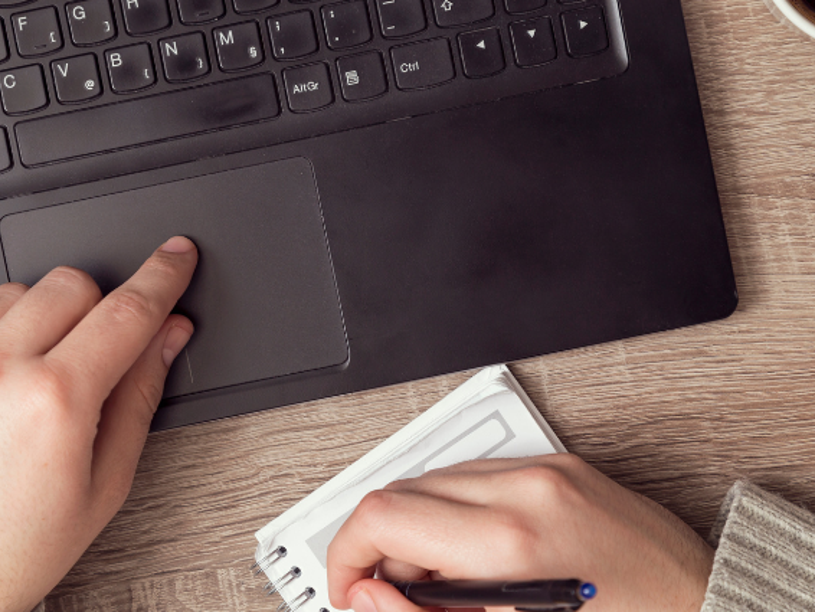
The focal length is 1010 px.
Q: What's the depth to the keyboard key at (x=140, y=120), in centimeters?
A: Looks like 35.5 cm.
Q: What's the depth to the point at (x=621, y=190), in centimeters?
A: Looks like 35.7 cm.
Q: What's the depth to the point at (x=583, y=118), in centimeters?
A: Looks like 35.7 cm.
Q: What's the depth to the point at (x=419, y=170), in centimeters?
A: Looks like 35.9 cm.
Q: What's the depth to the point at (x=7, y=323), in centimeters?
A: Looks like 34.3 cm.
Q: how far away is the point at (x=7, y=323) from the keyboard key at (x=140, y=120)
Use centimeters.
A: That's roughly 8.4 cm.
